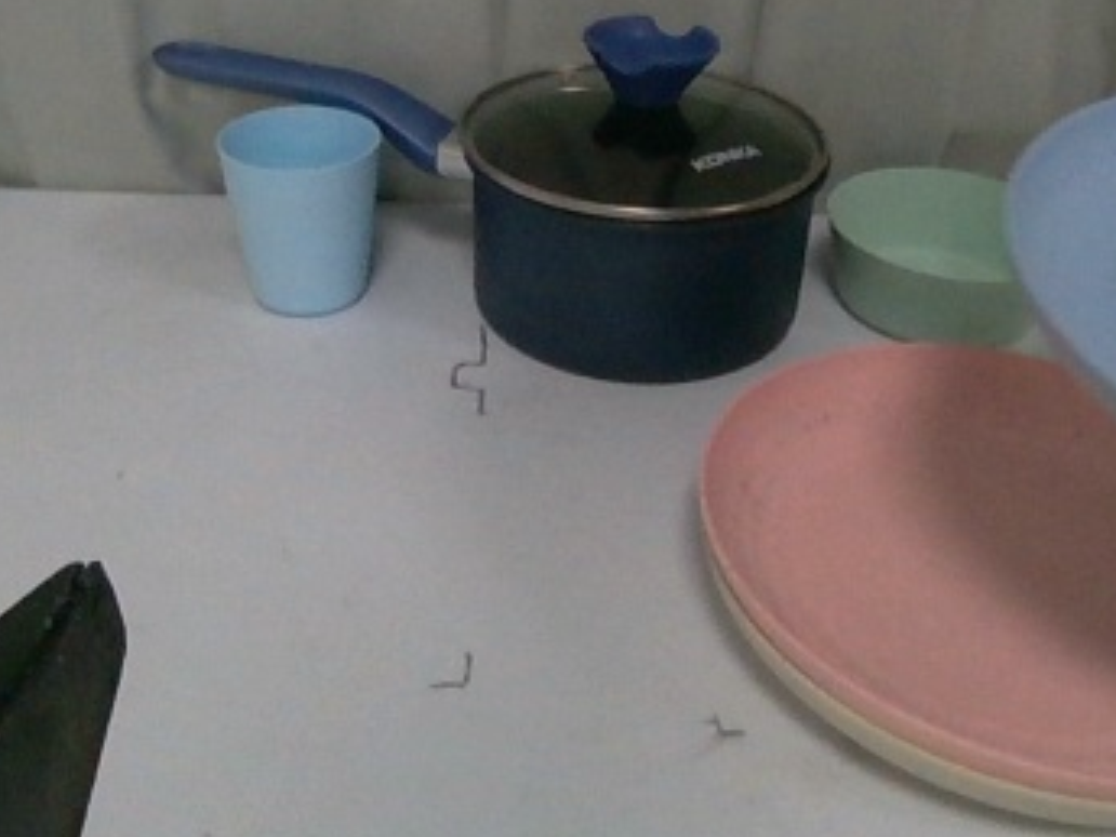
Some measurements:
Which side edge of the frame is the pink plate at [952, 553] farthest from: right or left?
Left.
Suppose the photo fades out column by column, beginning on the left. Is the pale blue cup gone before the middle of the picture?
Yes.
